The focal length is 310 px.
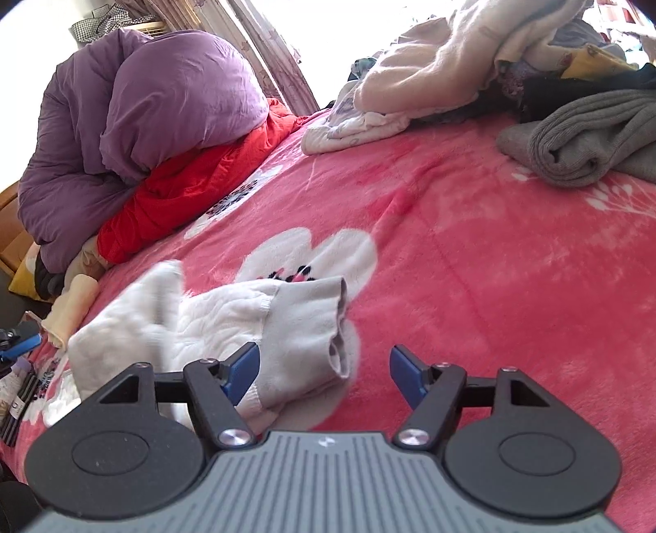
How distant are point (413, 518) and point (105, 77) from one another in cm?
94.5

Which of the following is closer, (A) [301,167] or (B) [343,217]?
(B) [343,217]

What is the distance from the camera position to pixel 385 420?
0.151 m

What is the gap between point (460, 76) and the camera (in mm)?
281

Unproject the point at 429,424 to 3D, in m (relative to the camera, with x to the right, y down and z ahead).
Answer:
(0.024, 0.034, 0.060)

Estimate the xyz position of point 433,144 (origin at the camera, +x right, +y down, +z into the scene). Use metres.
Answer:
(0.142, -0.171, 0.349)

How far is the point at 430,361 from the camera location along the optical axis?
164 mm

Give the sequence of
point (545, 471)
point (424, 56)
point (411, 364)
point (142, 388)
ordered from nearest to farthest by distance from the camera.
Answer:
1. point (545, 471)
2. point (142, 388)
3. point (411, 364)
4. point (424, 56)

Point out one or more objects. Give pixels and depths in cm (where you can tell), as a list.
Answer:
- purple quilt [144, 115]: 50.4 cm
- rolled grey sweater [582, 140]
- blanket [472, 287]: 18.5 cm
- white garment [213, 324]: 21.3 cm
- red quilt [185, 193]: 59.3 cm

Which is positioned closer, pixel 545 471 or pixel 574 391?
pixel 545 471

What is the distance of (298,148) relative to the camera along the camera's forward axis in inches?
26.50

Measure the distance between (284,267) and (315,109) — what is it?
2.100 meters

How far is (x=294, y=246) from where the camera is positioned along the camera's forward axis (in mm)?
320

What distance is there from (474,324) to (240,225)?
1.196 feet

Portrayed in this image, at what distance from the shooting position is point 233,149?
2.185ft

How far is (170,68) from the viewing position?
19.55 inches

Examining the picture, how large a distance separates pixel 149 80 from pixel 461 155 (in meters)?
0.646

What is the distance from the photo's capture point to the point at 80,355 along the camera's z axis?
0.132 metres
